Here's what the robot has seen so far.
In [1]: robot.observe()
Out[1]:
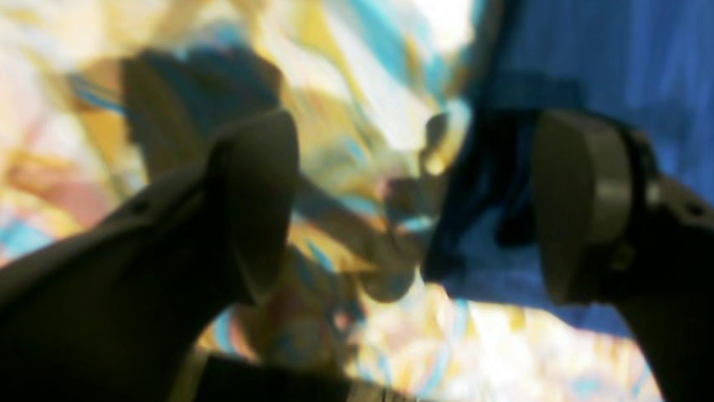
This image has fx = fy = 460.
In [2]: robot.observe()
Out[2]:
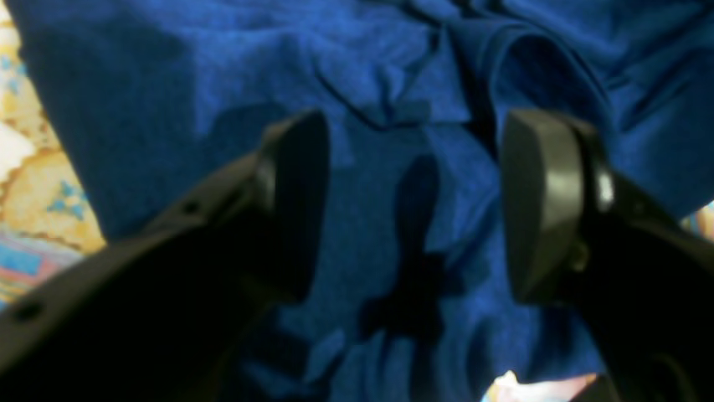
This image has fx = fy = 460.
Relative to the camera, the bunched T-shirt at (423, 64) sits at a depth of 0.165 m.
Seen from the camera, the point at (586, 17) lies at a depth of 0.201 m.
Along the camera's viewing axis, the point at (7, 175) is 0.153 m out.
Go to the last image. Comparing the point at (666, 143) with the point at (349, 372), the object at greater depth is the point at (666, 143).
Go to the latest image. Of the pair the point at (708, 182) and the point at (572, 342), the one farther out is the point at (708, 182).
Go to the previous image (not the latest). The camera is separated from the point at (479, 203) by 0.145 m.
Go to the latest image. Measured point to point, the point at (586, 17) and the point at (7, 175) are 0.234 m apart.
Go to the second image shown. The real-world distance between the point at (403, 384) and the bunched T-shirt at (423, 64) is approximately 0.116 m.
